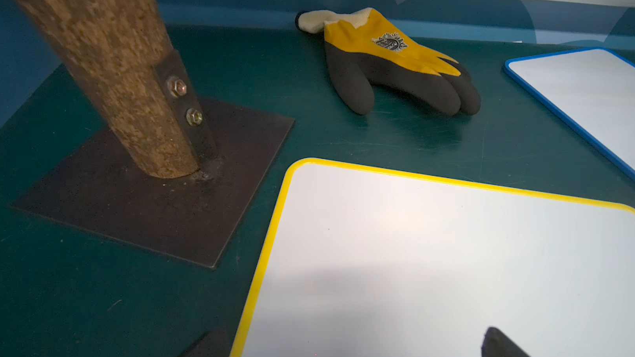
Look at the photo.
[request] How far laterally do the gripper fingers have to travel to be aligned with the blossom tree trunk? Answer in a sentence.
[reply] Relative to the jaws, the side-to-side position of the blossom tree trunk is 121mm to the left.
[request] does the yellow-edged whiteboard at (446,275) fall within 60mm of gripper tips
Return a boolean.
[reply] false
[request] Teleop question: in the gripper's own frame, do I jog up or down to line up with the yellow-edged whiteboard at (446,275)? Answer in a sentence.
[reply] For pointing at the yellow-edged whiteboard at (446,275), the required vertical shift in the gripper's own frame is down.
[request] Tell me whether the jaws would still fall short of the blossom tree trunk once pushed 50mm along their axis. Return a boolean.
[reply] true
